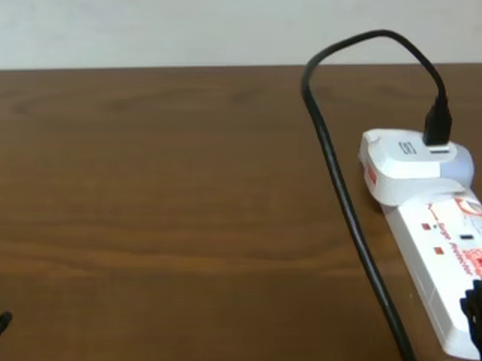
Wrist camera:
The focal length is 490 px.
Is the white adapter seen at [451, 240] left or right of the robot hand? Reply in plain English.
I'm going with right.
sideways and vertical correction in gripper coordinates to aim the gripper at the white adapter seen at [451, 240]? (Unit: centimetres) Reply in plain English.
It's 14.4 centimeters right and 11.2 centimeters down.
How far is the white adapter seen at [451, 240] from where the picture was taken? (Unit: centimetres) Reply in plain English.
30.5 centimeters or so.
